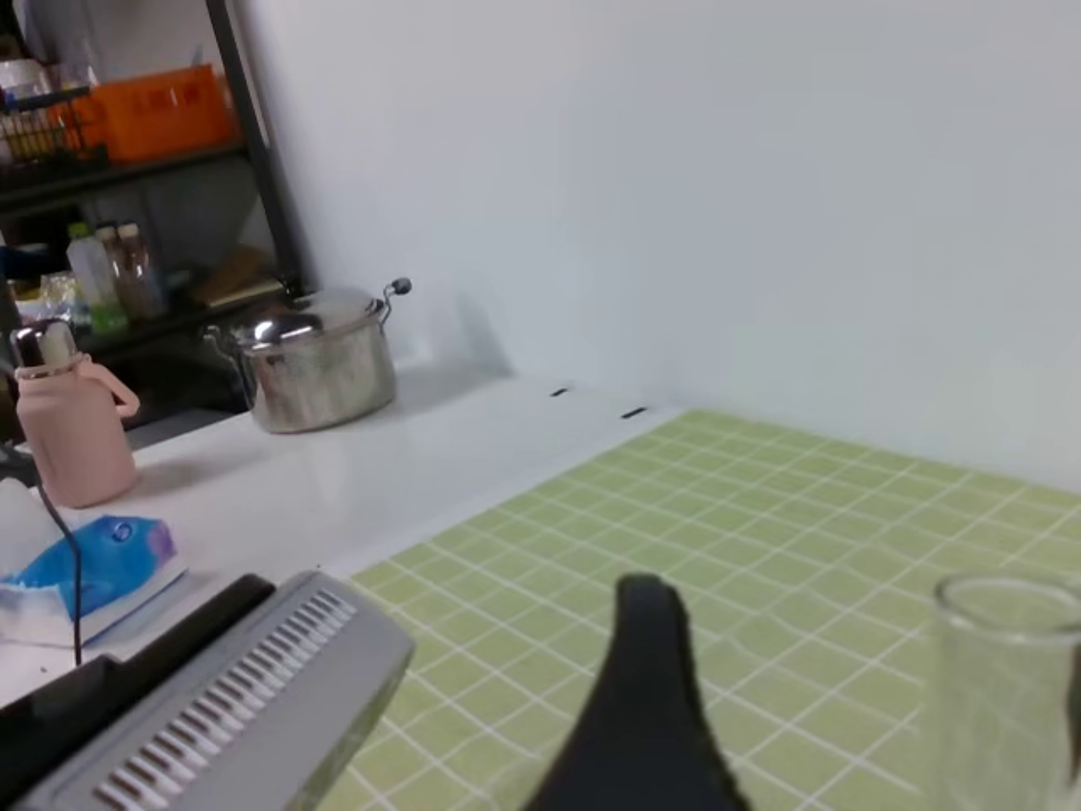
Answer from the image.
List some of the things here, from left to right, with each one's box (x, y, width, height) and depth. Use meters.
- black wire basket: [0, 88, 108, 103]; 2.188 m
- black metal shelf: [0, 142, 247, 74]; 1.914 m
- blue wipes package: [0, 515, 186, 129]; 0.923 m
- pink bottle: [12, 319, 127, 188]; 1.195 m
- clear plastic bottle: [68, 223, 60, 112]; 1.852 m
- orange plastic basket: [76, 66, 160, 96]; 2.015 m
- clear plastic bottle: [118, 223, 49, 98]; 1.911 m
- stainless steel pot: [208, 279, 204, 154]; 1.325 m
- green checkered tablecloth: [323, 412, 758, 399]; 0.749 m

